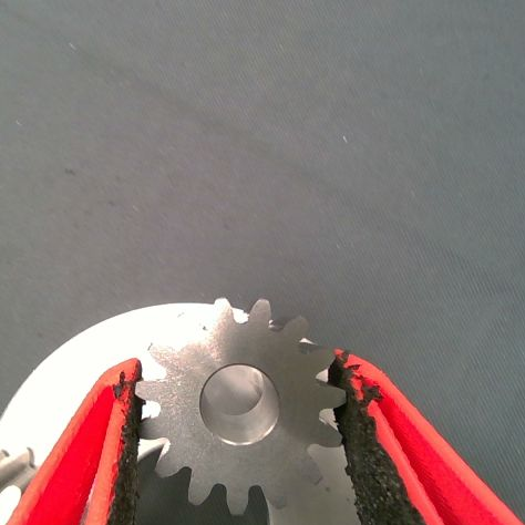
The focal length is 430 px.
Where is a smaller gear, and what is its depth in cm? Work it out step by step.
Position in the image: (239, 404)
Endpoints: (156, 471), (325, 349)
Apparent size = sqrt((325 - 156)^2 + (471 - 349)^2) = 208 px
Actual size: about 3.9 cm
Depth = focal length * actual size / apparent size = 430 * 3.9 / 208 = 8.1 cm
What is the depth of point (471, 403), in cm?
14.0
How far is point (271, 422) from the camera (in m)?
0.079
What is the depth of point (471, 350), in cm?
14.4
